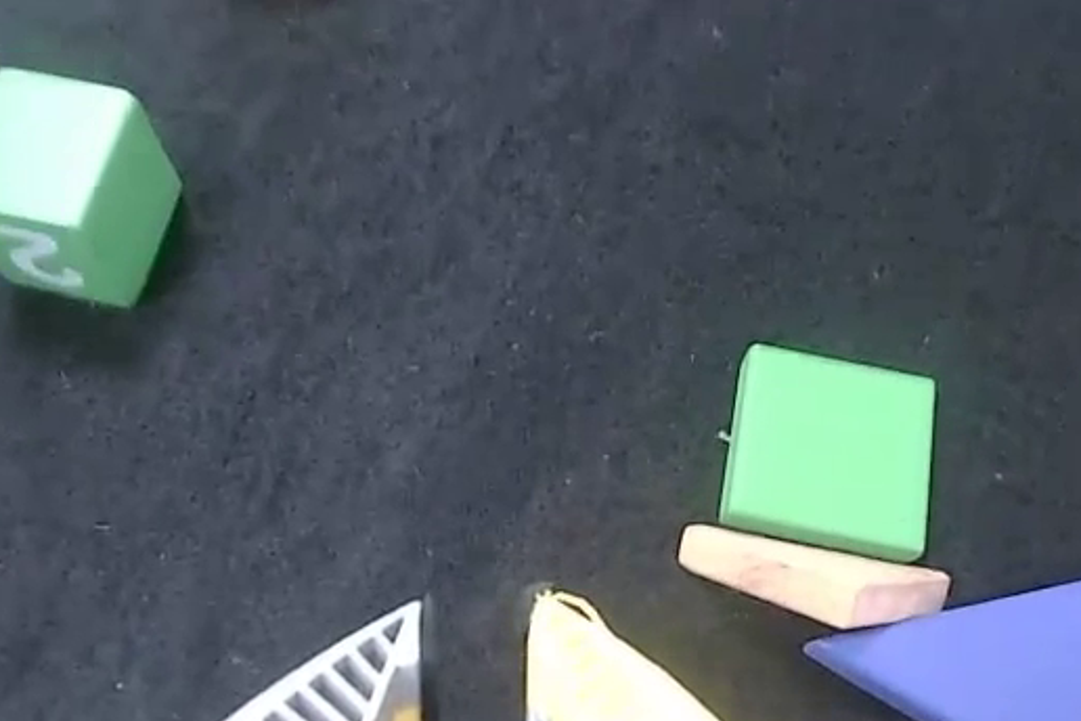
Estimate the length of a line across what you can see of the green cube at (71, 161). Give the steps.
True size ≈ 4.2 cm
Opposite edges: (23, 286), (102, 84)
Size in the image = sqrt((102 - 23)^2 + (286 - 84)^2) = 217 px
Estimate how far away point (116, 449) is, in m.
0.177
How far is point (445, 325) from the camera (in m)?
0.184
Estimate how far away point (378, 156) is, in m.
0.197
